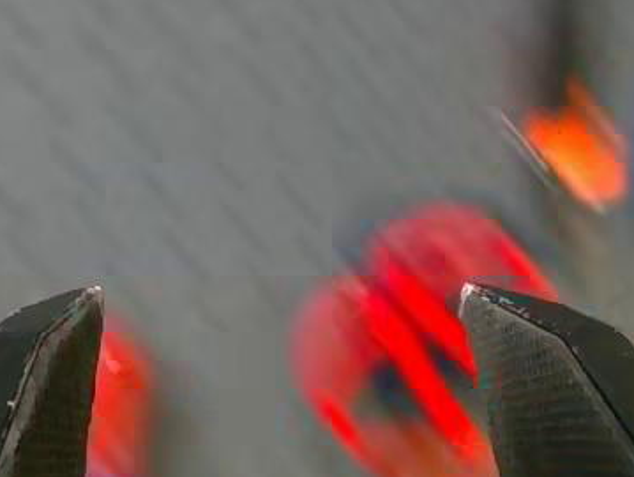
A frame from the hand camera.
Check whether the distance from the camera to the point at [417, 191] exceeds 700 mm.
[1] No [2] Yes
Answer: [1]
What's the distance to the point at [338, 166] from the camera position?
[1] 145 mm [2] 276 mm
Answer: [2]
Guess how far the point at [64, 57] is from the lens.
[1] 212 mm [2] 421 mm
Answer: [1]
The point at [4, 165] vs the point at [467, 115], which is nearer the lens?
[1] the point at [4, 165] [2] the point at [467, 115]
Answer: [1]
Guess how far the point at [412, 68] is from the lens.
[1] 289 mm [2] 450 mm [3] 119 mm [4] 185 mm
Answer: [1]
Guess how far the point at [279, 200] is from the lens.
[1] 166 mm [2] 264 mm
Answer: [2]
